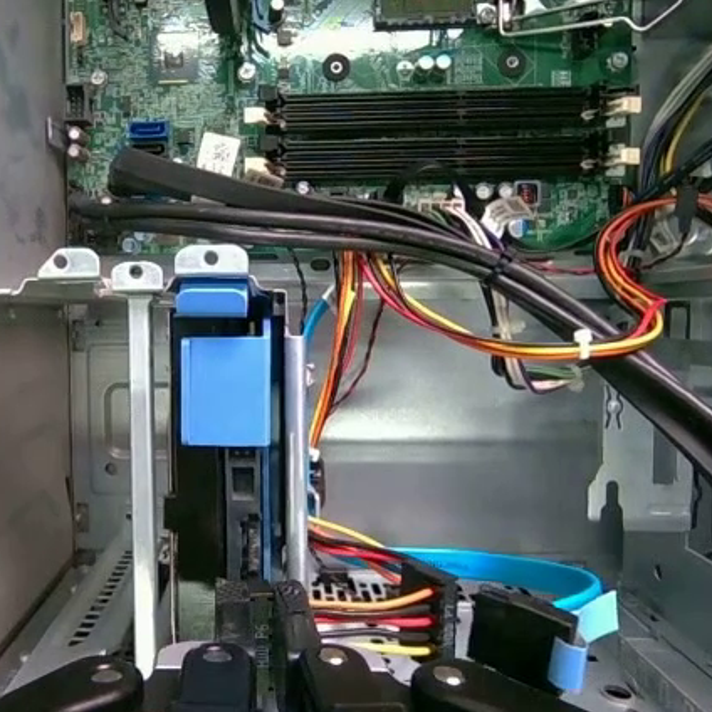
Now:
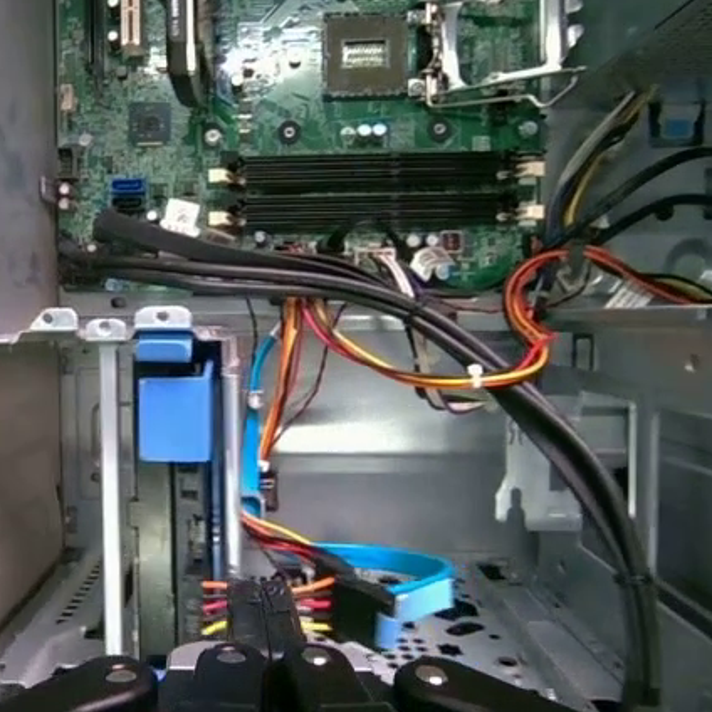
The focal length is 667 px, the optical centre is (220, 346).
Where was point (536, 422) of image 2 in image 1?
[656, 398]
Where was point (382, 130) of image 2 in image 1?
[445, 63]
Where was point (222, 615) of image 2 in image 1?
hidden
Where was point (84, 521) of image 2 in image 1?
[97, 519]
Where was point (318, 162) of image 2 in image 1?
[370, 101]
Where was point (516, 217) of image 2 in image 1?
[605, 163]
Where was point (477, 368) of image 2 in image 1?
[585, 334]
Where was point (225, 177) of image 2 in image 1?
[263, 117]
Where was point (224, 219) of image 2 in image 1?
[261, 166]
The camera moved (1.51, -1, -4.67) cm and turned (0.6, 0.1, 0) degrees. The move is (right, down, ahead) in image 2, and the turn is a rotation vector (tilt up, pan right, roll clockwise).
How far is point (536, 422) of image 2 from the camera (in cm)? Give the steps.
In image 1: (656, 398)
Lens distortion: small
Corrected for the turn = (656, 398) rotated by (-0.6, -0.1, 0) degrees = (655, 405)
Disparity in x = 655 − 536 = 119 px
Pixels from centre = 655 − 220 = 435 px
Depth = (focal length × move right − pixels from centre × move ahead) ÷ disparity = (667 × 1.51 − 435 × (-4.67)) ÷ 119 = (1007.17 − (-2031.45)) ÷ 119 = 3038.62 ÷ 119 = 25.5 cm
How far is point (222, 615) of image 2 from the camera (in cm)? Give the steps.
In image 1: hidden, so can't triangulate
Depth by eye ≈ 20.5 cm
